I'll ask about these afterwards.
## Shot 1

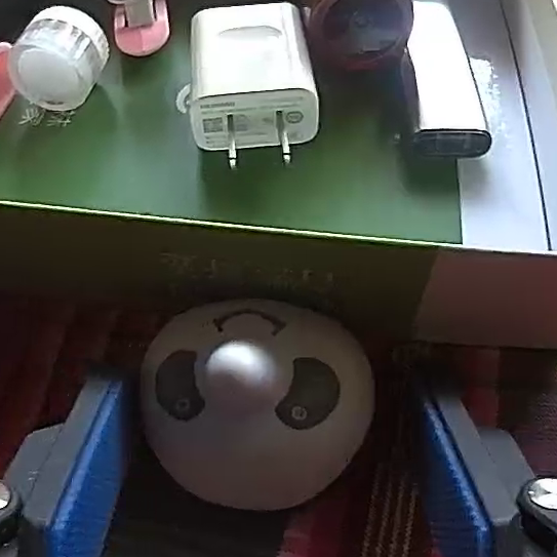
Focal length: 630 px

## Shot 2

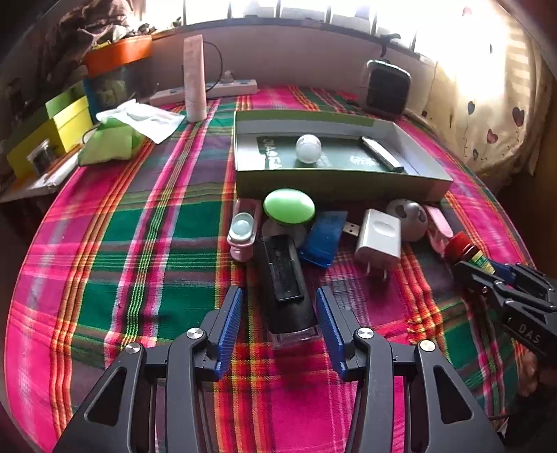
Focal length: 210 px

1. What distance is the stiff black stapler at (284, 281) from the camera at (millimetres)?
113 mm
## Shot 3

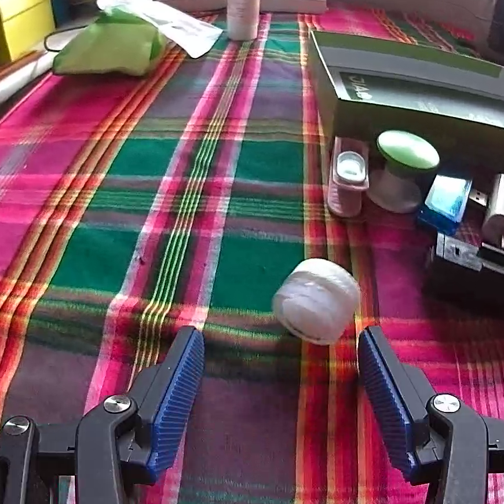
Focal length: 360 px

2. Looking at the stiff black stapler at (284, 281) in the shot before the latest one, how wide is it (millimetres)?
24 mm
